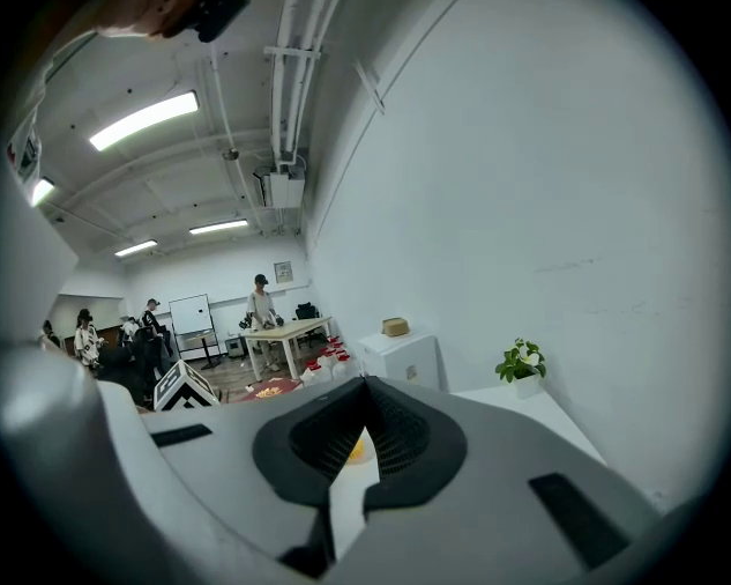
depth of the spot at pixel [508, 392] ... 352mm.
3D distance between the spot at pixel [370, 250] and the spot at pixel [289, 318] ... 3918mm.
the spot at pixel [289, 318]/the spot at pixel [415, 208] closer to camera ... The spot at pixel [415, 208].
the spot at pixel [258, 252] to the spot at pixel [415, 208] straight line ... 4659mm.
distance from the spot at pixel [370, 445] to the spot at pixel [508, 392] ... 380mm.
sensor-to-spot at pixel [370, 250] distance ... 1230mm.
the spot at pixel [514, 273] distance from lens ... 418mm.
